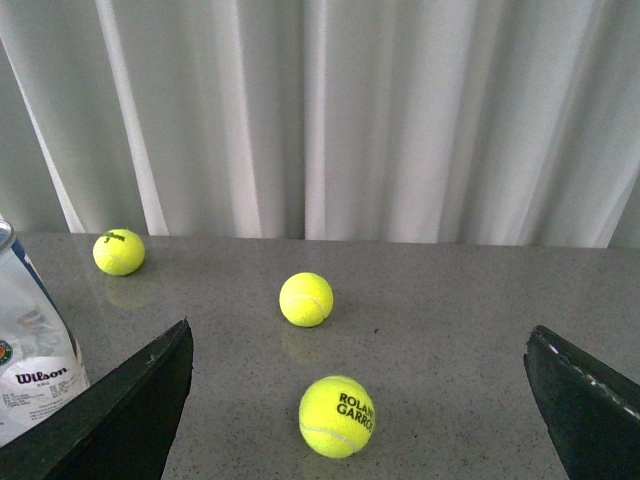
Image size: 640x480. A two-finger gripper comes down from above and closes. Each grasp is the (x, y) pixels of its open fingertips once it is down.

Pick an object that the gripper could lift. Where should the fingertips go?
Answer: [[287, 413], [386, 423]]

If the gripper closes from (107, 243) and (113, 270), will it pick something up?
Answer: Yes

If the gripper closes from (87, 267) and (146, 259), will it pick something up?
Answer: No

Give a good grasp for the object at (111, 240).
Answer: [[90, 256], [147, 249]]

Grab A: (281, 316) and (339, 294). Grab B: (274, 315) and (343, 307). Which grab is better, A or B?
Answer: A

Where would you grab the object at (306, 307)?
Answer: [[277, 294], [335, 308]]

